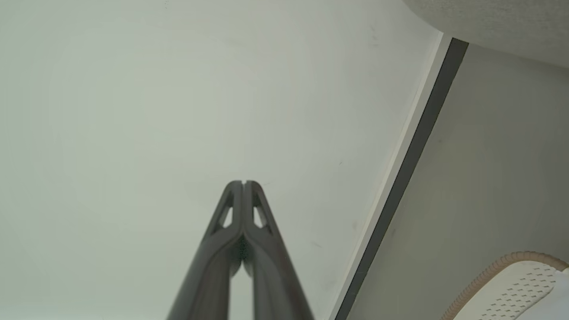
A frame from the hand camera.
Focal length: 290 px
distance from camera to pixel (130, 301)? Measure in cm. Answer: 81.4
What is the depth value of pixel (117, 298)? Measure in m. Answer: 0.802
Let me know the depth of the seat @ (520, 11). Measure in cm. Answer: 20.1
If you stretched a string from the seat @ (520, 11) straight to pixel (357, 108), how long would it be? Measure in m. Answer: 0.457
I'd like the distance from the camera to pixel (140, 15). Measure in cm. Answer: 49.8
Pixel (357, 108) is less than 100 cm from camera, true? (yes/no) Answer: Yes.
